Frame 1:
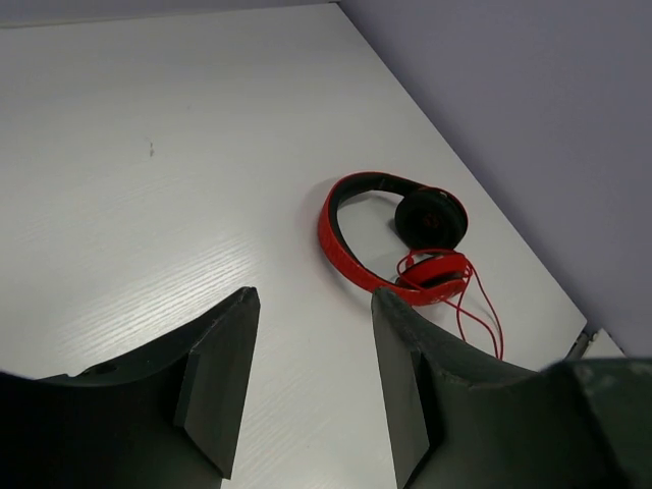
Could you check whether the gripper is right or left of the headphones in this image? left
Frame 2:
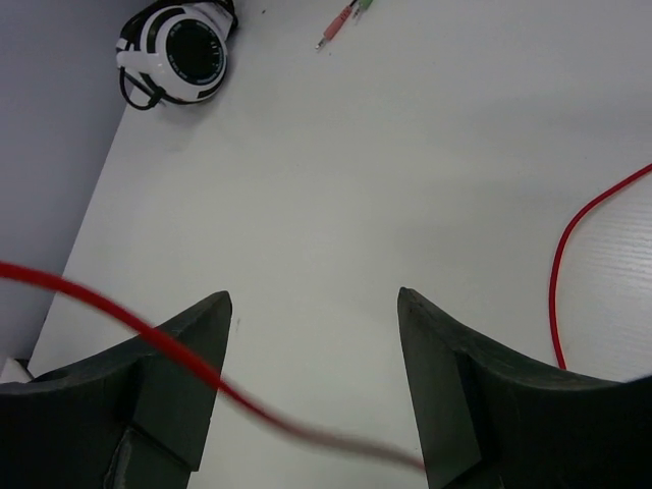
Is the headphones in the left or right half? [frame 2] left
